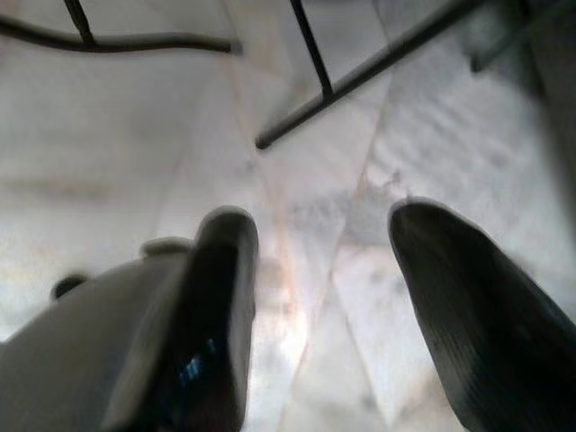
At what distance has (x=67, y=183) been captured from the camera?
0.605m

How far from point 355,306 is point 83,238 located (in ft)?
1.597

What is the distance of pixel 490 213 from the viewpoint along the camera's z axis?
27.19 inches

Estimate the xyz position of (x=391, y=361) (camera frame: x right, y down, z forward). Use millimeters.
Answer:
(189, 276, 664)

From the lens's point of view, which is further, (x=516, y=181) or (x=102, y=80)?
(x=516, y=181)

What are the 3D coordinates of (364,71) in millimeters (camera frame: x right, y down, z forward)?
(92, -172, 445)

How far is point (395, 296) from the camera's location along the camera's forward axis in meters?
0.661

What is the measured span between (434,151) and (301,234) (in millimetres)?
289

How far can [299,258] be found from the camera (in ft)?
2.110

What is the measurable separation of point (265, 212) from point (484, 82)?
1.644ft

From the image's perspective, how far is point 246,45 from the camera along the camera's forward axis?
2.065 feet

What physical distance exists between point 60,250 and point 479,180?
0.760m

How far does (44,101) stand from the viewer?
0.602 metres

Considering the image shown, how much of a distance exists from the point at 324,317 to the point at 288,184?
24.7 centimetres

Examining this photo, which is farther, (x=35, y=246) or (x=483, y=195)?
(x=483, y=195)

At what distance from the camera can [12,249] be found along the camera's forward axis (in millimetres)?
600

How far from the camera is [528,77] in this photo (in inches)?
29.05

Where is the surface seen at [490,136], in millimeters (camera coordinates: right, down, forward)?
(379, -142, 680)

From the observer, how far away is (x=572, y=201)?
0.725 m

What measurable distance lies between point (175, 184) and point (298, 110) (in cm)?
25.1

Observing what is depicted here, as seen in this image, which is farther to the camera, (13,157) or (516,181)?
(516,181)
